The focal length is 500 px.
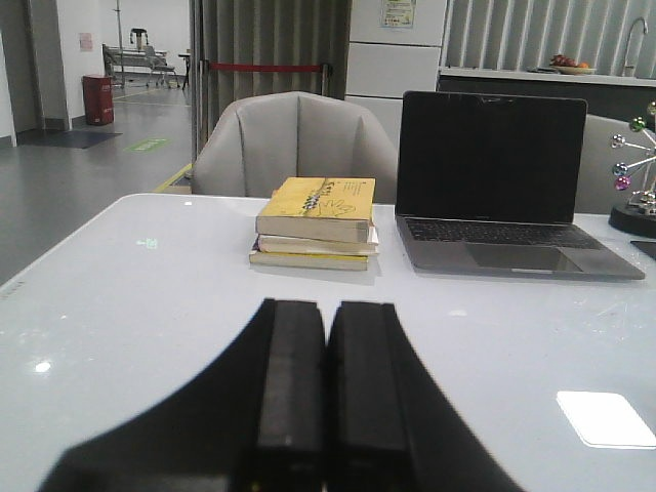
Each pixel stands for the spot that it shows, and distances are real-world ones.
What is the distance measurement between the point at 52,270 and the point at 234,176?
554 millimetres

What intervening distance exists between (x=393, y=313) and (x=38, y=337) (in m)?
0.470

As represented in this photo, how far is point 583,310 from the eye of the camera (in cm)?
57.5

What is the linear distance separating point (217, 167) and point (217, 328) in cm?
64.4

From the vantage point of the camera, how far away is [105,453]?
0.207 feet

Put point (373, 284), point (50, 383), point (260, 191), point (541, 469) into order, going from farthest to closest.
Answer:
point (260, 191)
point (373, 284)
point (50, 383)
point (541, 469)

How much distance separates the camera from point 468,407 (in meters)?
0.408

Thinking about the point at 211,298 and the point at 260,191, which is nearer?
the point at 211,298

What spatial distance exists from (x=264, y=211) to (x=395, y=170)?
0.492 meters

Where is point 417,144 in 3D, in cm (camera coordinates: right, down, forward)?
(14.6, -13.0, 82.4)

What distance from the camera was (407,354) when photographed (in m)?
0.096

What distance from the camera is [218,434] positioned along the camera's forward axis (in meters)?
0.070

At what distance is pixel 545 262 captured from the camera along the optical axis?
681 millimetres

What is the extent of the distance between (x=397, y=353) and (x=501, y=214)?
31.53 inches

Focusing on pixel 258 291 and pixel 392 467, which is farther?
pixel 258 291

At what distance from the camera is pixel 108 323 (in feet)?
1.650

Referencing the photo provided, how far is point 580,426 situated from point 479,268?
27.7 cm

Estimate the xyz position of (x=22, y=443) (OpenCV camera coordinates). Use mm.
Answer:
(-213, 153, 350)

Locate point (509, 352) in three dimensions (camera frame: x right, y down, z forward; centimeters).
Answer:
(17.4, 12.4, 48.7)

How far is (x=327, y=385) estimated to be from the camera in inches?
3.45

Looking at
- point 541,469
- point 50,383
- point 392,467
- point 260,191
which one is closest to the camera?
point 392,467

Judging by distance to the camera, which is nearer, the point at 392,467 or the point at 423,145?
the point at 392,467

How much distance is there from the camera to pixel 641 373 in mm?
465
